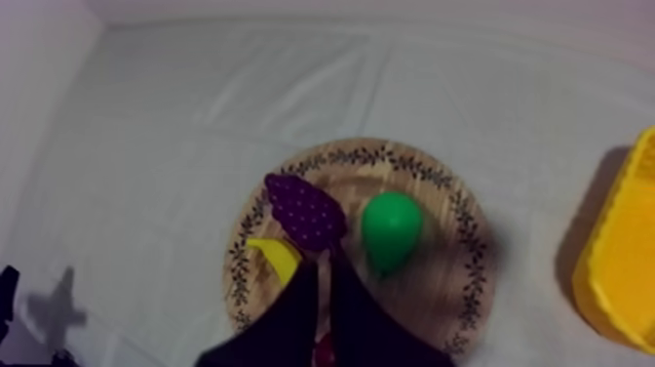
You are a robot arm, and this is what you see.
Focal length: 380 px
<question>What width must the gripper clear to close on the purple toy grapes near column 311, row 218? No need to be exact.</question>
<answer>57 mm.</answer>
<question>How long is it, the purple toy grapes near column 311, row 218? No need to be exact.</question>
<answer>111 mm.</answer>
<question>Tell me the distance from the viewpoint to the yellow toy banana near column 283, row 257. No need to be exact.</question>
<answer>397 mm.</answer>
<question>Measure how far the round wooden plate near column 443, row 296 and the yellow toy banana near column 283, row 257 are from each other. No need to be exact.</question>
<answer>174 mm.</answer>
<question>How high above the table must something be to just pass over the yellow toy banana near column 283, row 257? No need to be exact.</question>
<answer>37 mm.</answer>
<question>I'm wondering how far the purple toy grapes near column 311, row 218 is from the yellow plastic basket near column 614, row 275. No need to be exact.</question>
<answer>346 mm.</answer>
